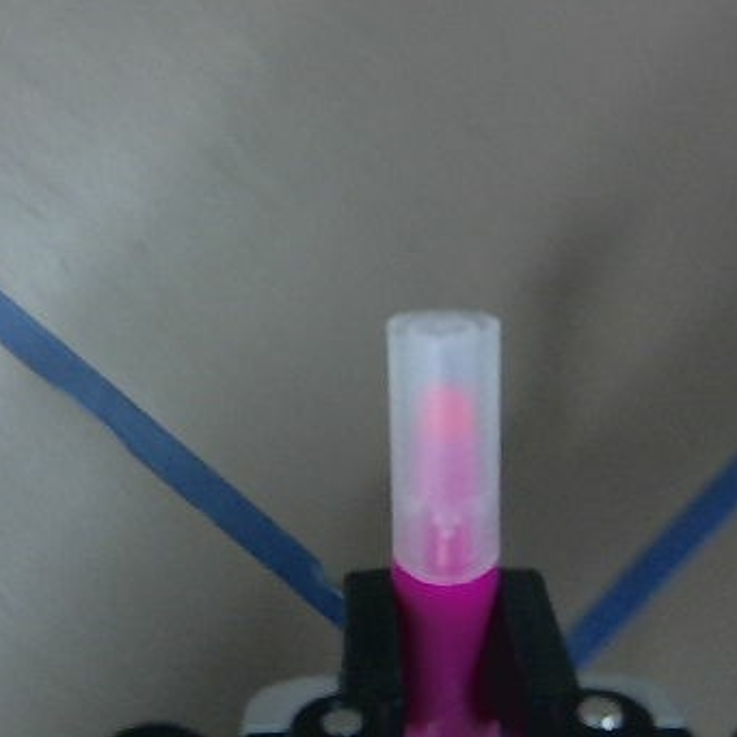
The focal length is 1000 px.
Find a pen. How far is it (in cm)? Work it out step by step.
Position in the image: (441, 351)
Opposite edges: (394, 550), (498, 550)
Size in pixels = 498 - 394 = 104 px
True size ~ 1.5 cm
Depth = focal length * true size / size in pixels = 1000 * 1.5 / 104 = 14.4 cm
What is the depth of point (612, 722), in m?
0.112
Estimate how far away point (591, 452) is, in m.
0.248
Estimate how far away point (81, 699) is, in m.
0.252
